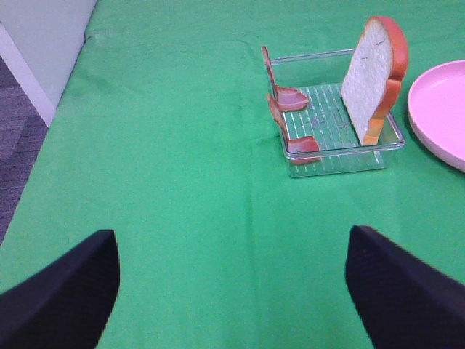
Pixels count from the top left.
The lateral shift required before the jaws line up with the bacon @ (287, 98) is 8.9cm right.
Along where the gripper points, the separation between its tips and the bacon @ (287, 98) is 42.4cm.
